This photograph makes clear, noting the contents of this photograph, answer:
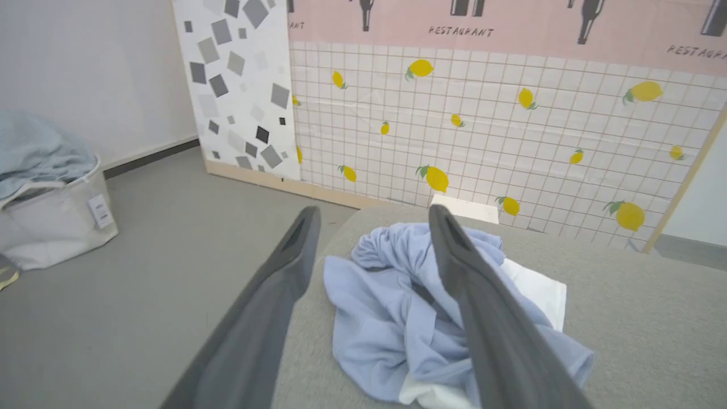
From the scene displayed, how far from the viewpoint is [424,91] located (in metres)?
0.821

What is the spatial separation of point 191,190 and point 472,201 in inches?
44.42

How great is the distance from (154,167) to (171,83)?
43.2 cm

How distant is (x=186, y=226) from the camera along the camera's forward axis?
0.981 m

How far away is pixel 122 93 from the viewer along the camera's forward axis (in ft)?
3.967

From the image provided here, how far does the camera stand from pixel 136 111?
128.9cm

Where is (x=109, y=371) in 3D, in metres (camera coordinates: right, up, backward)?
(-0.521, -0.364, -0.550)

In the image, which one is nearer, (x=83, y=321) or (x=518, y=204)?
(x=83, y=321)

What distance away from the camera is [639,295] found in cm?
31.3

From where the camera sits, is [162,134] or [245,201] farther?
[162,134]

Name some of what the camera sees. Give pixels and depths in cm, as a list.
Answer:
- lemon-patterned tiled wall (511,125): 78.0 cm
- garment (386,307): 25.7 cm

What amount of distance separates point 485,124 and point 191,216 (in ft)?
3.442

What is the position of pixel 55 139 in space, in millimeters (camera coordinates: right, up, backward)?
(-899, 164, -784)

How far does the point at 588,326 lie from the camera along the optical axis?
0.275m

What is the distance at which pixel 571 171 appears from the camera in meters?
0.772

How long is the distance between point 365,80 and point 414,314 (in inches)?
30.78

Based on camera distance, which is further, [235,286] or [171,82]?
[171,82]

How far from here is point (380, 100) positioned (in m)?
0.880
